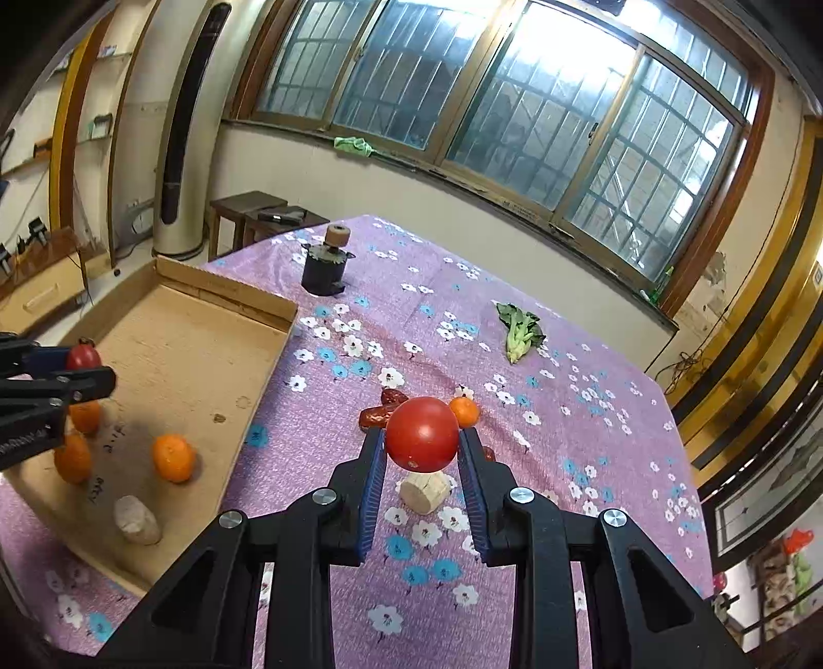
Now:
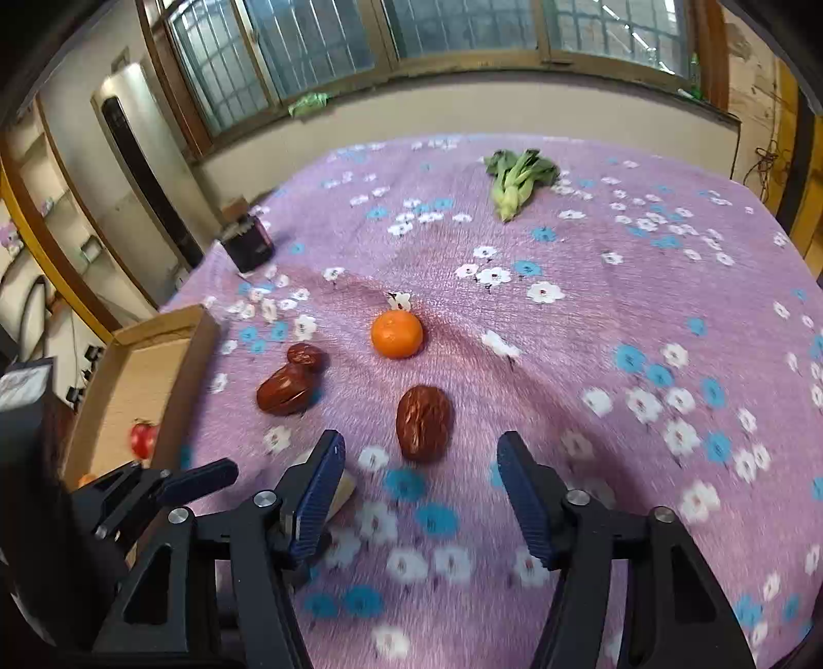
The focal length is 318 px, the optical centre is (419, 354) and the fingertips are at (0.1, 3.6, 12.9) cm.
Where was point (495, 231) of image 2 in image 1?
[506, 367]
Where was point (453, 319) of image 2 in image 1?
[494, 415]
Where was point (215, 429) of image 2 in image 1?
[296, 423]
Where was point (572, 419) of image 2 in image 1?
[549, 485]
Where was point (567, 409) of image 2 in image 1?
[547, 480]
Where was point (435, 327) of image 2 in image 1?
[482, 415]
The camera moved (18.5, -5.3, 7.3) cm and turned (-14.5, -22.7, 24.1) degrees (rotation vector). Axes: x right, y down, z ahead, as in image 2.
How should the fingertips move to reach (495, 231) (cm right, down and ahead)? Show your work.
Match in image 1: (506, 367)
Lens distortion: small
Corrected for the turn = (506, 367) rotated by (14.5, 22.7, -24.1) degrees = (649, 202)
Shift in x = 649 - 495 = 154 px
Pixels from centre = 649 - 419 = 230 px
Depth = (focal length * move right - pixels from centre * move ahead) / shift = (318 * 18.5 - 230 * 7.3) / 154 = (5883 - 1679) / 154 = 4204 / 154 = 27.3 cm
Right of the camera ~ 7.1 cm
Down from the camera ~ -11.4 cm
Offset = (right, down, depth) - fingertips = (7.1, -11.4, 27.3) - (0.1, 3.6, 12.9) = (7.0, -15.0, 14.4) cm
If I closed now, would that point be between the fingertips? no
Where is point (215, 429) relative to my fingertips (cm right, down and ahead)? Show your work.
Match in image 1: (296, 423)
Lens distortion: too large to triangulate
Depth ~ 21.2 cm
Right of the camera ~ -16.5 cm
Down from the camera ~ 6.1 cm
Offset = (right, down, depth) - fingertips = (-16.5, 6.1, 21.2) - (0.1, 3.6, 12.9) = (-16.6, 2.5, 8.3) cm
If I closed now, would that point be between the fingertips? no
